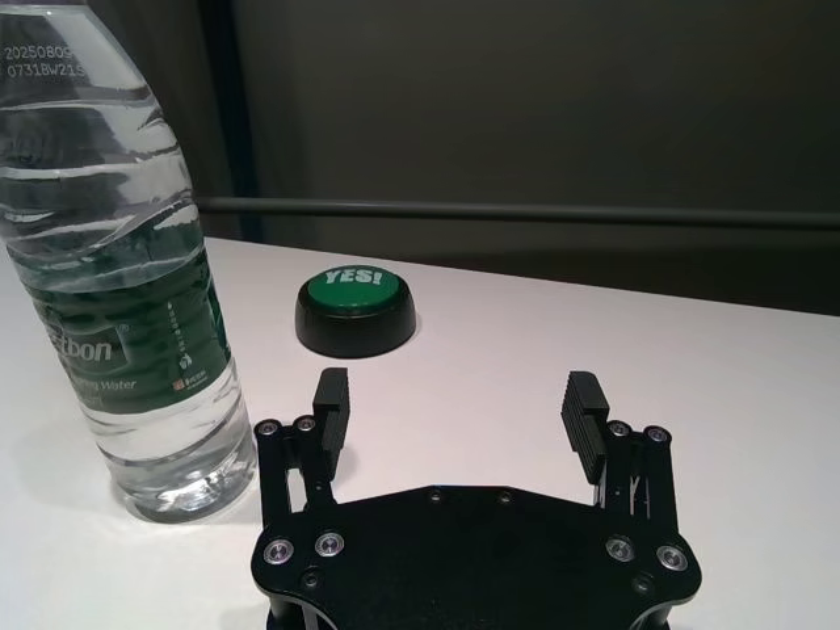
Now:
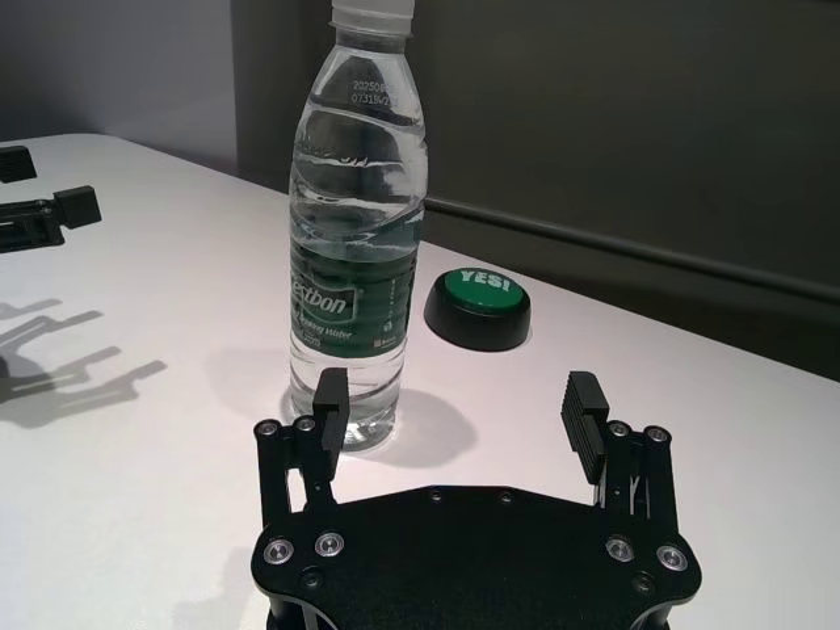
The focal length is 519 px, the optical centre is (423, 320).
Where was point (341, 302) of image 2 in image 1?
[106, 346]
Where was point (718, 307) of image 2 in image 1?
[640, 253]
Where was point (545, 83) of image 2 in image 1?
[415, 60]
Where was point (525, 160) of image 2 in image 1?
[415, 144]
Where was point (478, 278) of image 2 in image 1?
[344, 277]
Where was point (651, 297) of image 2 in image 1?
[574, 257]
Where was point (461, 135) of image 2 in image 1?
[343, 132]
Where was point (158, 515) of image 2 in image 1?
out of view
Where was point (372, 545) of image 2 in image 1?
on the gripper
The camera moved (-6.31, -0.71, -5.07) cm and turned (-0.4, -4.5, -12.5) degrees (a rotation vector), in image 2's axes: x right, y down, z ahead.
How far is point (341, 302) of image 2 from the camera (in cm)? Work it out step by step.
Same point in image 1: (106, 346)
Lens distortion: small
Without the rotation = (106, 346) rotated by (0.4, 4.5, 12.5) degrees = (161, 279)
Parallax in x = 161 - 341 = -180 px
Pixels from centre = 161 - 423 = -262 px
Depth = (focal length * move right - pixels from centre * move ahead) / parallax = (519 * (-6.31) - (-262) * (-5.07)) / (-180) = (-3274.89 - 1328.34) / (-180) = -4603.23 / (-180) = 25.6 cm
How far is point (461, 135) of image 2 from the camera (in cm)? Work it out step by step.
Same point in image 1: (343, 132)
Lens distortion: small
Without the rotation = (343, 132) rotated by (0.4, 4.5, 12.5) degrees = (427, 121)
Parallax in x = 427 - 461 = -34 px
Pixels from centre = 427 - 423 = 4 px
Depth = (focal length * move right - pixels from centre * move ahead) / parallax = (519 * (-6.31) - 4 * (-5.07)) / (-34) = (-3274.89 - (-20.28)) / (-34) = -3254.61 / (-34) = 95.7 cm
